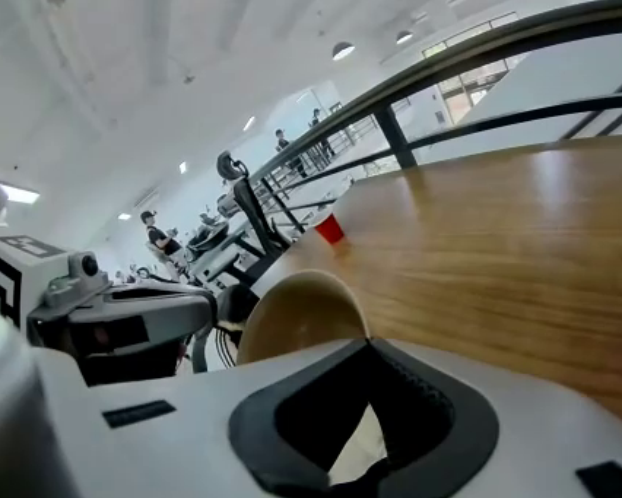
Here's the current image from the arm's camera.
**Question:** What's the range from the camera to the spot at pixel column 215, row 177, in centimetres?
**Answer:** 573.0cm.

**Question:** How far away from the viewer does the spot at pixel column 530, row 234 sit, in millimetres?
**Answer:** 215mm.

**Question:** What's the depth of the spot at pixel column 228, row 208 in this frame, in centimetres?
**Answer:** 435.7cm.

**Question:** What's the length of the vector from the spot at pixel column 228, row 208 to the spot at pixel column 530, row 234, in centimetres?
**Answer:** 464.0cm.

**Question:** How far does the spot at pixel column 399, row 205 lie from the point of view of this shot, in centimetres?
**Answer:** 52.7cm.

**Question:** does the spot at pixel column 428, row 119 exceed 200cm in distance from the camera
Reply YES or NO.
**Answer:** YES.

